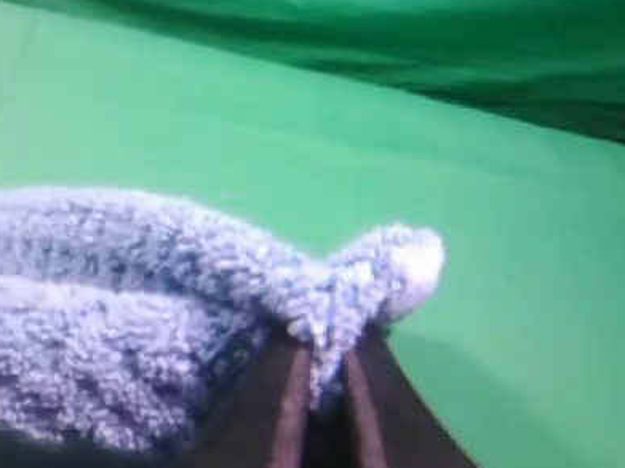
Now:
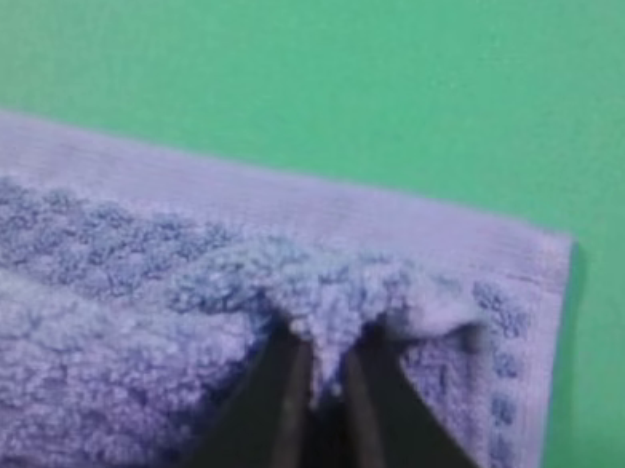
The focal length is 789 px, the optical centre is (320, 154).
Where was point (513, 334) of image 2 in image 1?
out of view
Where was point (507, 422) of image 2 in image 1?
out of view
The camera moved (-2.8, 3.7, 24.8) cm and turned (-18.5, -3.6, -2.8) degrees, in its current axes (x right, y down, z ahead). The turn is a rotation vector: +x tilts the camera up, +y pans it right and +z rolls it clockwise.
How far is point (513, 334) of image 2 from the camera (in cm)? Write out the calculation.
In image 1: out of view, so can't triangulate
Depth by eye ~ 17.0 cm
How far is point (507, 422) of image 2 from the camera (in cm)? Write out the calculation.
In image 1: out of view, so can't triangulate
Depth by eye ~ 16.6 cm
